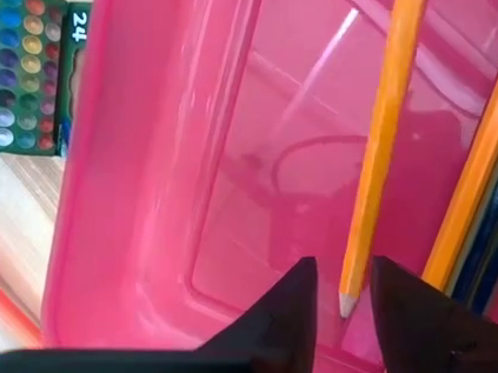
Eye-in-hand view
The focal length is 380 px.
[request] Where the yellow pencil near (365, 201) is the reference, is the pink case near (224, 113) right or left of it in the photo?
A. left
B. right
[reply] A.
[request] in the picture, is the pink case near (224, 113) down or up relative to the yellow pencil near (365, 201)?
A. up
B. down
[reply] A.
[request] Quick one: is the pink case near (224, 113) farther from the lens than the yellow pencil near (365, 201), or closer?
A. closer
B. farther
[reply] B.
